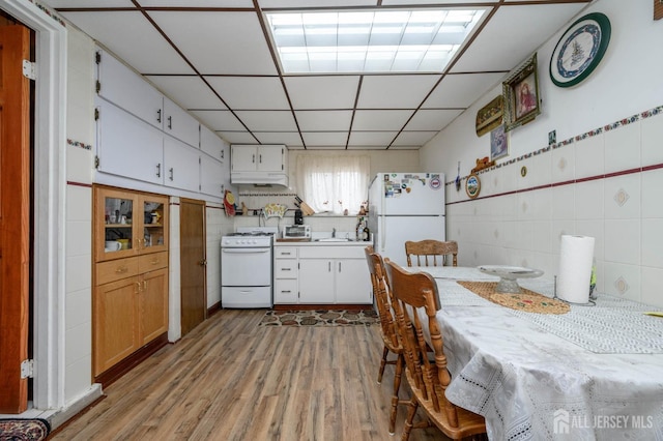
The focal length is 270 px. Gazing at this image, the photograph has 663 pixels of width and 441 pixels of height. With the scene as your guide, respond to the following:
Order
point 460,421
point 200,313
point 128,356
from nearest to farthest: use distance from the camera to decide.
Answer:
point 460,421 → point 128,356 → point 200,313

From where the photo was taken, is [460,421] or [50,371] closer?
[460,421]

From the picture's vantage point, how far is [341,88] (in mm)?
2381

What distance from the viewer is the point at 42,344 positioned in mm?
1552

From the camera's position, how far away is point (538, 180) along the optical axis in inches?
74.5

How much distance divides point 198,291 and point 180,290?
39cm

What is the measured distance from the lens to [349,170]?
4320 mm

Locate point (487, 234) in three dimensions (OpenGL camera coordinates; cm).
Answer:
(146, -13, -250)

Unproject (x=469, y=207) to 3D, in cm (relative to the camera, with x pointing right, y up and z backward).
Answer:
(146, 14, -283)

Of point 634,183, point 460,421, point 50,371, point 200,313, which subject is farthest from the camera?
point 200,313

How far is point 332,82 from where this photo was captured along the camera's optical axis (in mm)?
2271

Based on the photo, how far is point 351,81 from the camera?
226cm

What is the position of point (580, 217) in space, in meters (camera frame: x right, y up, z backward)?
(1.47, 0.02, -1.58)

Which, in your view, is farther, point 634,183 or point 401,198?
point 401,198

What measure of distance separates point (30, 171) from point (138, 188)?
0.69m

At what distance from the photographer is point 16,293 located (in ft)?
4.98

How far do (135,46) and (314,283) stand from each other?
2968mm

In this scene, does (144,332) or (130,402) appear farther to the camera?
(144,332)

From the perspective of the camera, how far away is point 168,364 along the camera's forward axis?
225cm

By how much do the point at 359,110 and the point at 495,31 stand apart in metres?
1.36

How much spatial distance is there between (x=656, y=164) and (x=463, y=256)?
184 centimetres

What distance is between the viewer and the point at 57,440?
57.5 inches

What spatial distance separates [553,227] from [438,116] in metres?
1.80
